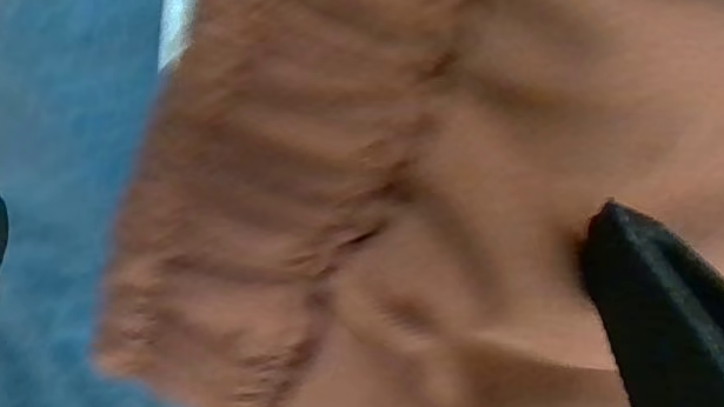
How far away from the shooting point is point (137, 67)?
16.6 centimetres

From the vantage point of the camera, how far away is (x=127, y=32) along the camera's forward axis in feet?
0.550

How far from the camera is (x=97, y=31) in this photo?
0.170 metres

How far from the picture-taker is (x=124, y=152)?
0.168 metres

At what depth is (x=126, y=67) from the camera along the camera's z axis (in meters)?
0.168

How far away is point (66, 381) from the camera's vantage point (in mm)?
170

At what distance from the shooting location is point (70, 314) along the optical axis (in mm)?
171

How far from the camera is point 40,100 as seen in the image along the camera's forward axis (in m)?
0.174
